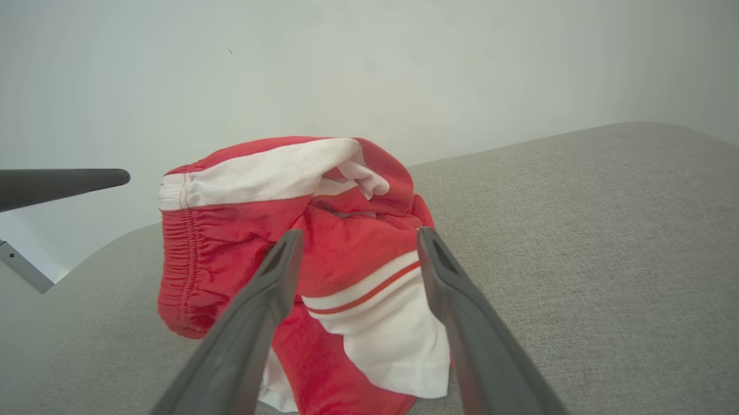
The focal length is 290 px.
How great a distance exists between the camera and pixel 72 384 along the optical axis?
261 millimetres

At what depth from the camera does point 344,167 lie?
191 millimetres

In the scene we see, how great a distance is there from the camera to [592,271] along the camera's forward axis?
0.207 m

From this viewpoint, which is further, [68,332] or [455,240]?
[68,332]

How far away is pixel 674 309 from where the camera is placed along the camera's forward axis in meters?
0.170

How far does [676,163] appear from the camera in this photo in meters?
0.282

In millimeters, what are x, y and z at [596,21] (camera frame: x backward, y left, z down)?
(-452, -382, -355)

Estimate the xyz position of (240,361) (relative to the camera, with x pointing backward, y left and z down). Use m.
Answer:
(-0.064, 0.030, 0.030)

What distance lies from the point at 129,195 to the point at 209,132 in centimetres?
34.8

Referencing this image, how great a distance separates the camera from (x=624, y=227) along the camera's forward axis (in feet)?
0.751

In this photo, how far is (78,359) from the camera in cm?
28.5

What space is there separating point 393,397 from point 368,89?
1.776 feet

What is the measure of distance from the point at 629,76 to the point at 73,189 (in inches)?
30.59

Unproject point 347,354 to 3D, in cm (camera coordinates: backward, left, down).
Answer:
(-16.9, 1.4, 7.5)

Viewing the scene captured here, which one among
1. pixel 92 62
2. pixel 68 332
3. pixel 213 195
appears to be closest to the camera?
pixel 213 195

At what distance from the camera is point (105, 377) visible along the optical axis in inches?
10.09

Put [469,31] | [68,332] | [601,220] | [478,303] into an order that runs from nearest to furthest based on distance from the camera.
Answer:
[478,303]
[601,220]
[68,332]
[469,31]

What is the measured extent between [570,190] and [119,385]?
1.557 ft

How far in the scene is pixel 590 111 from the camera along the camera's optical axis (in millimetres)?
529

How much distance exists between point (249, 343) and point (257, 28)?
0.627m

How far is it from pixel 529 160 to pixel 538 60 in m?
0.269

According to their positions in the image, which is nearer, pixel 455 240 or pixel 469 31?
pixel 455 240

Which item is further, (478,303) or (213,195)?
(213,195)
